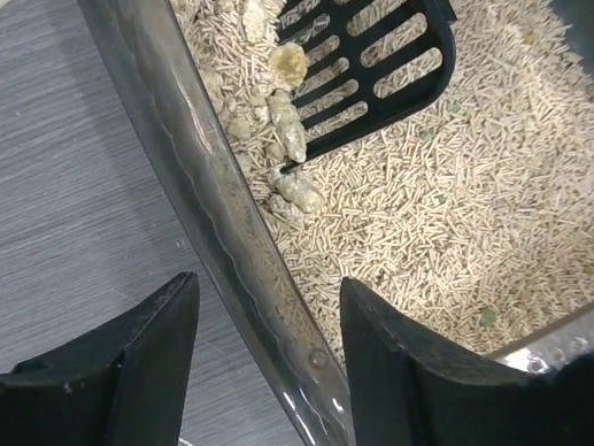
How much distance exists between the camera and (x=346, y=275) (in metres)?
0.23

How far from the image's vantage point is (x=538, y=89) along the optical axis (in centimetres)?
25.5

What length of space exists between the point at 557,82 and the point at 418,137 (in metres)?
0.09

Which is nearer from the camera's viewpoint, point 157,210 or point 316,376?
point 316,376

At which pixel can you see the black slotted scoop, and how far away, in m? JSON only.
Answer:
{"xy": [365, 36], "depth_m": 0.197}

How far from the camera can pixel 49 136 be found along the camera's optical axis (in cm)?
23.6

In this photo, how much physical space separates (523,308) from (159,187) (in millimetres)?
209

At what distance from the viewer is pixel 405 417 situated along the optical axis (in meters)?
0.08

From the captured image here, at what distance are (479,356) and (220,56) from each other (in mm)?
195

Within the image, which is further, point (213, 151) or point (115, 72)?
point (115, 72)

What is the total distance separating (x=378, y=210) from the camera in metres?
0.23

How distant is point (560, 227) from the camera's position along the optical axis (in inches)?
9.79

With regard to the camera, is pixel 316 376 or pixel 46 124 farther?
pixel 46 124

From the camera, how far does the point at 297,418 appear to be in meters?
0.18

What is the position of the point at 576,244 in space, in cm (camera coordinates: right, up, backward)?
(15.2, -1.2, -25.0)

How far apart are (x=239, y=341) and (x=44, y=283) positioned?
109mm

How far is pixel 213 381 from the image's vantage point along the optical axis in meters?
0.24

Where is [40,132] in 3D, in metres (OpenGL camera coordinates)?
(-0.139, 0.049, -0.236)
